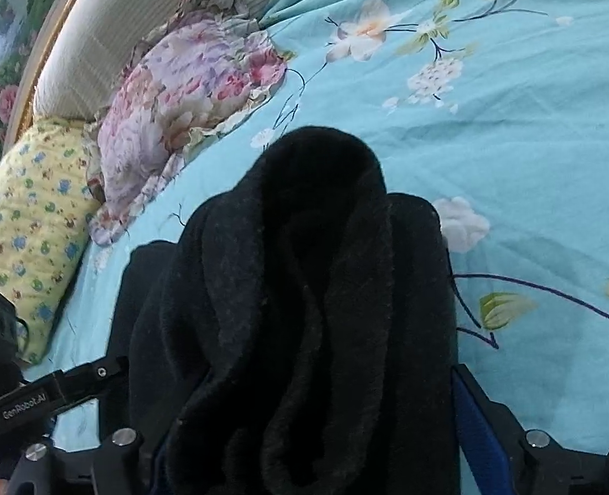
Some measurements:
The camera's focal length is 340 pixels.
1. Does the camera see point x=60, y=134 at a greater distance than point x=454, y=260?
Yes.
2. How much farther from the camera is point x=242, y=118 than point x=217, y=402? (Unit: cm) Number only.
31.8
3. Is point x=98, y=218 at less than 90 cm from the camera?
Yes.
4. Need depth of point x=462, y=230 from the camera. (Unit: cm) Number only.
12.8
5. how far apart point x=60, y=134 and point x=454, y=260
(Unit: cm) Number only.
83.9
